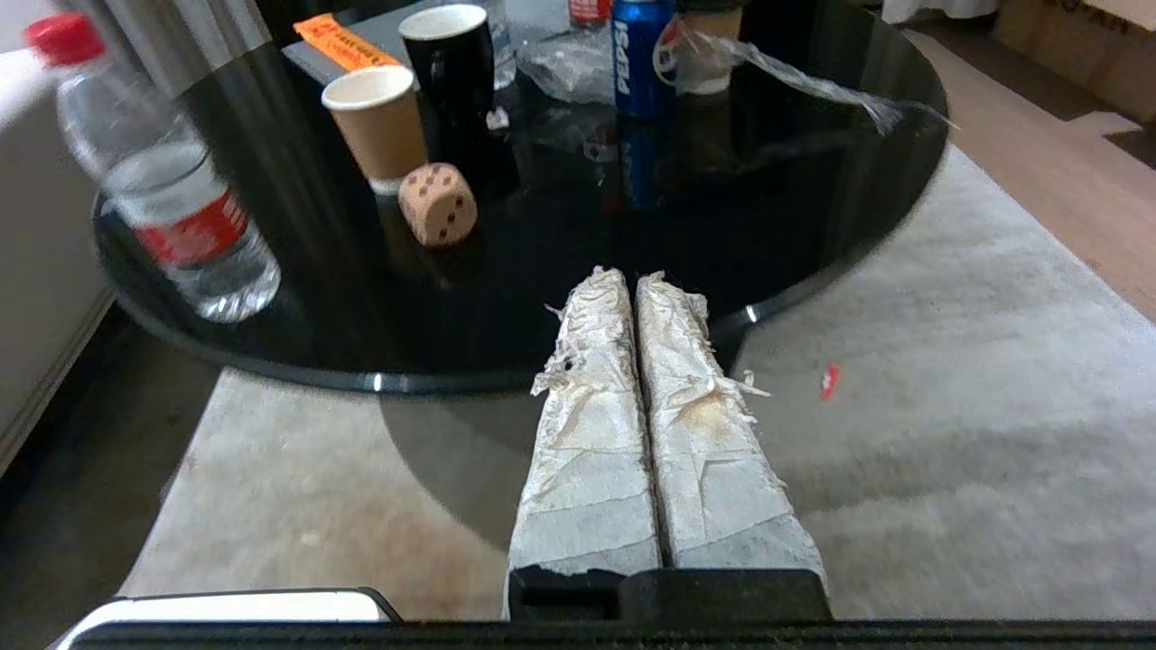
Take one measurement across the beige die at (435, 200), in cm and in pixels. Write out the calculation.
Real size ≈ 6.7 cm
Opposite edges: (420, 167), (456, 243)
Size in pixels = √((456 - 420)² + (243 - 167)²) = 84 px
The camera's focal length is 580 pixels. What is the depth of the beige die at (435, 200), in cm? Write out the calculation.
Distance from the camera = focal length × real size / size in pixels = 580 × 6.7 / 84 = 46.3 cm
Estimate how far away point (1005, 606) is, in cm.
62.0
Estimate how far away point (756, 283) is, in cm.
41.8
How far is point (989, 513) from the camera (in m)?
0.688
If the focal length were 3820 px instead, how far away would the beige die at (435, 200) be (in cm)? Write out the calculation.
Distance from the camera = focal length × real size / size in pixels = 3820 × 6.7 / 84 = 304.7 cm
